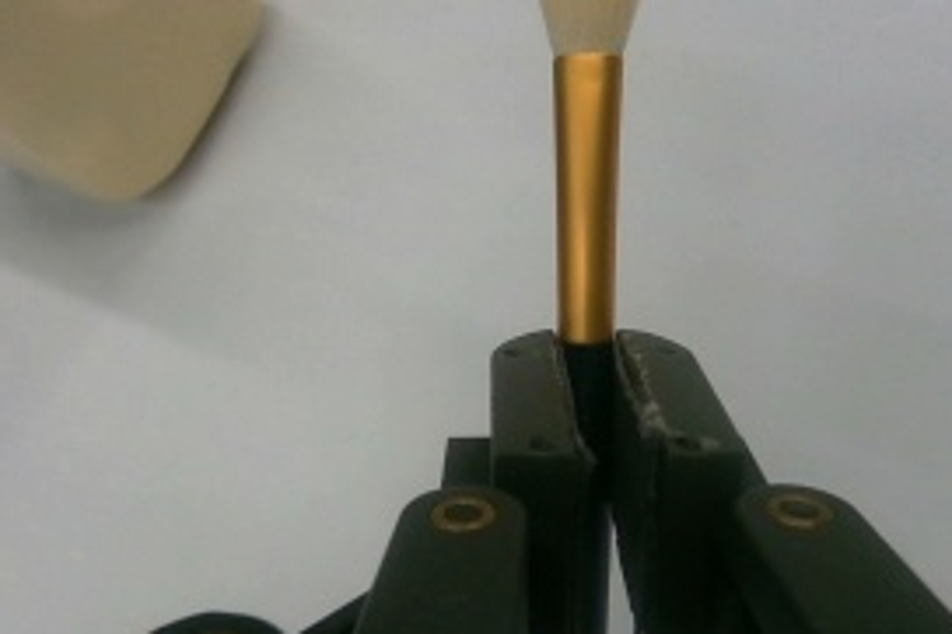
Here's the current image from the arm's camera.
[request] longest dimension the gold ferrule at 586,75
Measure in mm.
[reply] 31 millimeters, roughly.
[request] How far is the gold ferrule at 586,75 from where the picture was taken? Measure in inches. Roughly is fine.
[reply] I'd estimate 3 inches.
